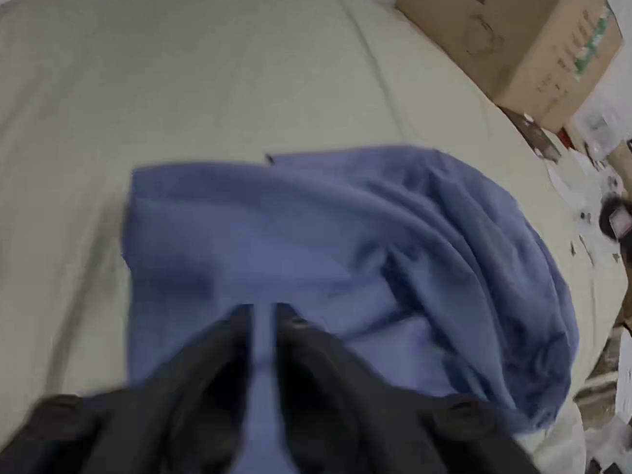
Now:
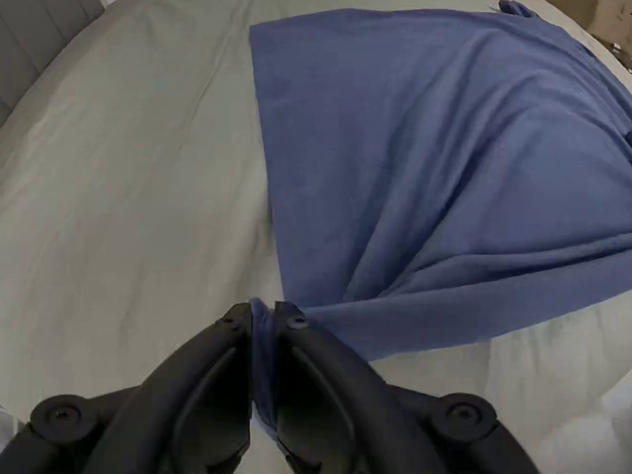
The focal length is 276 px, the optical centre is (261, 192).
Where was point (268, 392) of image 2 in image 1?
moved
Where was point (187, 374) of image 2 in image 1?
on the gripper
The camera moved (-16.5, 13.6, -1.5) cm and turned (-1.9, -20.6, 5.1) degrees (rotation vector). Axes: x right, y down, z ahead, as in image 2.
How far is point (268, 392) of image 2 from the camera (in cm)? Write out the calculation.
In image 1: it moved, so can't triangulate
Depth ≈ 8.8 cm
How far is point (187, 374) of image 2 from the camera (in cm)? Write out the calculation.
In image 1: it moves with the camera, so can't triangulate
Depth ≈ 6.2 cm
